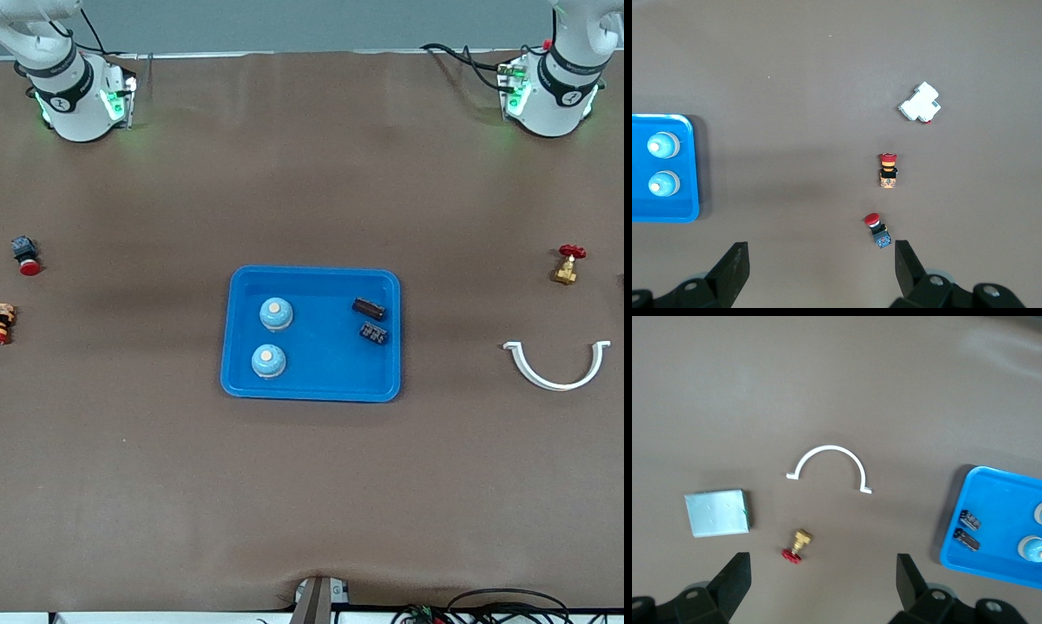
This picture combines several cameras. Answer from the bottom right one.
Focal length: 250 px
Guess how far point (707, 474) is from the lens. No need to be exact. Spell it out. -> fifty-eight centimetres
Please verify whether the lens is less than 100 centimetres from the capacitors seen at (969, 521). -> yes
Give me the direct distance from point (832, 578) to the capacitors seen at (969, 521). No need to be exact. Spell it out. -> thirty-seven centimetres
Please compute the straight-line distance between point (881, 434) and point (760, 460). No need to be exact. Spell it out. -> twenty-nine centimetres
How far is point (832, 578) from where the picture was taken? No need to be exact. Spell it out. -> sixty-three centimetres
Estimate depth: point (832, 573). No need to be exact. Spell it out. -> sixty-three centimetres
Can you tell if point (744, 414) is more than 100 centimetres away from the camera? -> no
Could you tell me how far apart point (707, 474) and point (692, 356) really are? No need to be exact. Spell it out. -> twenty-six centimetres
